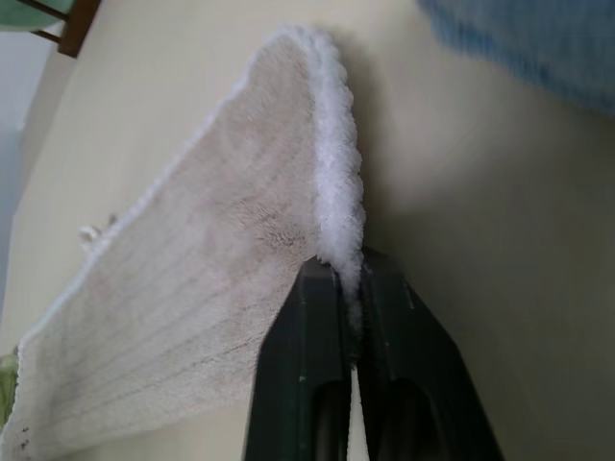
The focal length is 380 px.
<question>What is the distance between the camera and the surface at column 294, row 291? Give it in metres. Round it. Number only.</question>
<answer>0.07</answer>
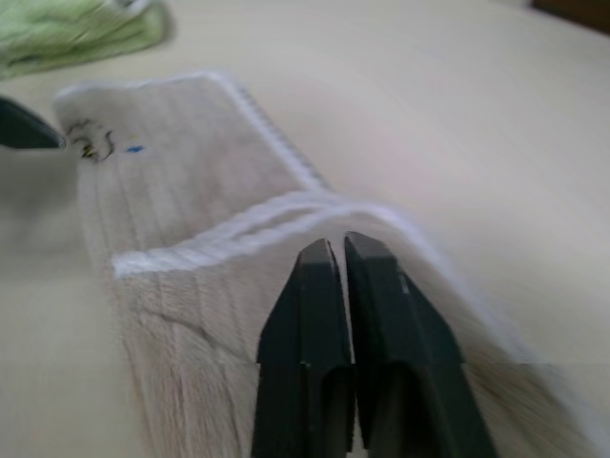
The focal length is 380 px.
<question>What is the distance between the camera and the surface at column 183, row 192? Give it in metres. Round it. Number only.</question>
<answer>0.20</answer>
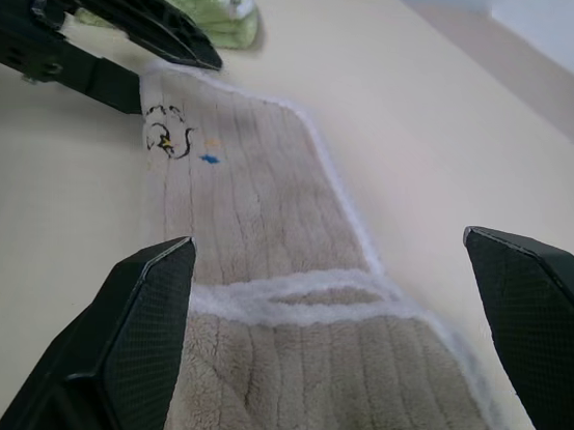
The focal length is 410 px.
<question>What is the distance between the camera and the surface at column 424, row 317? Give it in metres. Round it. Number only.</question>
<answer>0.18</answer>
